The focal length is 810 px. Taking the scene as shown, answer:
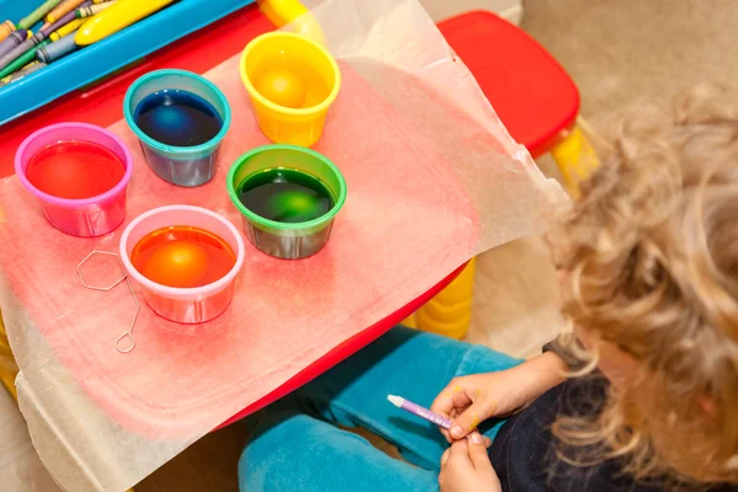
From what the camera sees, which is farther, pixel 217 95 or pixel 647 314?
pixel 217 95

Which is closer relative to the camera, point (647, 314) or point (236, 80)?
point (647, 314)

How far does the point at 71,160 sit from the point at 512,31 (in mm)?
623

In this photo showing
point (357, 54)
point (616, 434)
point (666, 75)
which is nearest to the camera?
point (616, 434)

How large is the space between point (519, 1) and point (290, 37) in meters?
0.89

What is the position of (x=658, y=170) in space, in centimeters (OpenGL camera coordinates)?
(17, 4, -48)

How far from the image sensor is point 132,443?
0.63 m

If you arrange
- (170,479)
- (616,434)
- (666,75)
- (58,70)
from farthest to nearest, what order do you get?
(666,75) → (170,479) → (58,70) → (616,434)

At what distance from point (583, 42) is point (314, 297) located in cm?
117

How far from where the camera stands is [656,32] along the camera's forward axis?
171 cm

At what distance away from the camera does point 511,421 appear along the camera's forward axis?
765 millimetres

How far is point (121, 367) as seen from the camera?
65 centimetres

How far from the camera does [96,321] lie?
66cm

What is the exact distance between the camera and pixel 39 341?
655mm

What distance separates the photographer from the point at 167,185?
742 millimetres

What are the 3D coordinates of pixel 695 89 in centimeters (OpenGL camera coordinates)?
(22, 11, -55)

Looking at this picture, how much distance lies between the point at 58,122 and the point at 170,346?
264mm

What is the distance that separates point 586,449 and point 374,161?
34 cm

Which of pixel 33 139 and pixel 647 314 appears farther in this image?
pixel 33 139

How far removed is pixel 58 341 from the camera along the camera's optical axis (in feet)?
2.15

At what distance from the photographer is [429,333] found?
0.88 meters

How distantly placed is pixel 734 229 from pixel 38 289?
1.74 feet

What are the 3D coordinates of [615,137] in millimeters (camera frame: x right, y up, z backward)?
(164, 72, -537)
